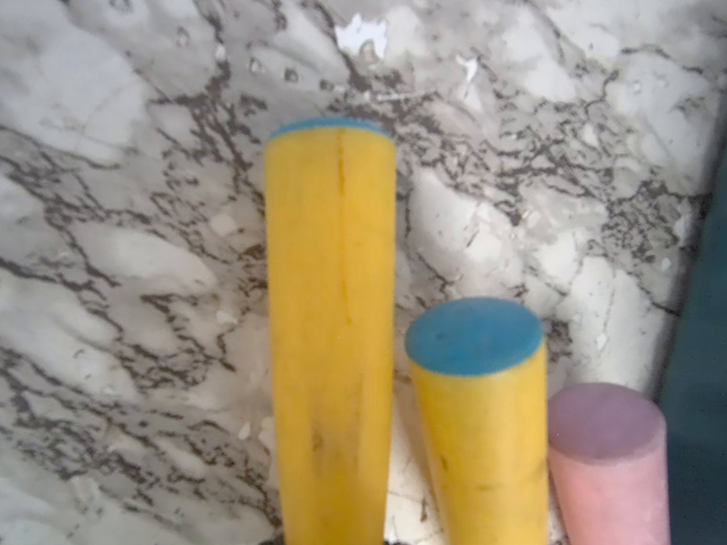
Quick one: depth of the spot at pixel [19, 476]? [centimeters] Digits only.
8.0
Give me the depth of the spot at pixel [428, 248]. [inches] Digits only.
4.6
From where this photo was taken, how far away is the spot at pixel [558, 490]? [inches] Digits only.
4.5
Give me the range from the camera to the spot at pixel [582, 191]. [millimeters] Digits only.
137
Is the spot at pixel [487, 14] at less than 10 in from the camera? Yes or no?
Yes.
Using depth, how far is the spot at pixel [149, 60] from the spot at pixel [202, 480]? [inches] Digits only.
3.2
